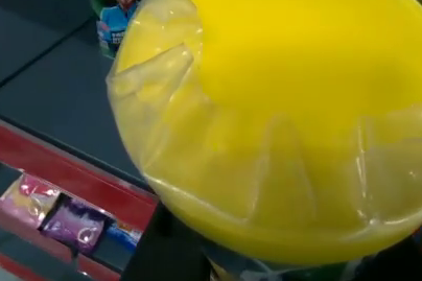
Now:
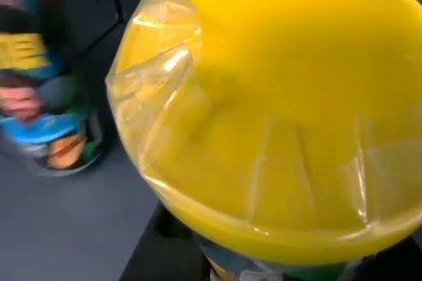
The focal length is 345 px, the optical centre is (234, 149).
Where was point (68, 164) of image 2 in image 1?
hidden
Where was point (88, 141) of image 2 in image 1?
hidden
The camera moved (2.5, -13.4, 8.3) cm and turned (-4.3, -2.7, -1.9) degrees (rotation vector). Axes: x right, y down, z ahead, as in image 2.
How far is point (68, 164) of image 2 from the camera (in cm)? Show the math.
Match in image 1: hidden, so can't triangulate
Depth ≈ 26.6 cm
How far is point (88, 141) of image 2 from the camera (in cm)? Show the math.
Match in image 1: hidden, so can't triangulate
Depth ≈ 26.7 cm
